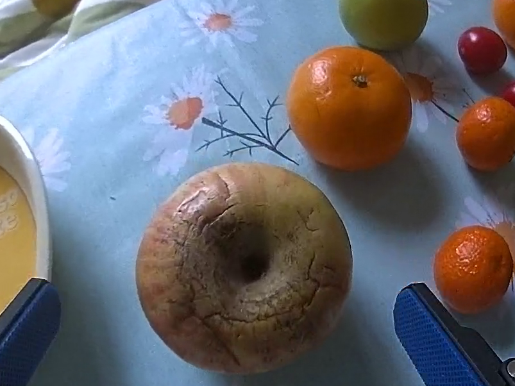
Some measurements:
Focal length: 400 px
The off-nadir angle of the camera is 26 deg.
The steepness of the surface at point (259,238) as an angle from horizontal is 35 deg.
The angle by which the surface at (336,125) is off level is 53 deg.
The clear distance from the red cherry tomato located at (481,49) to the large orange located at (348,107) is 7.8 centimeters.
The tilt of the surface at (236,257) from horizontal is 38 deg.
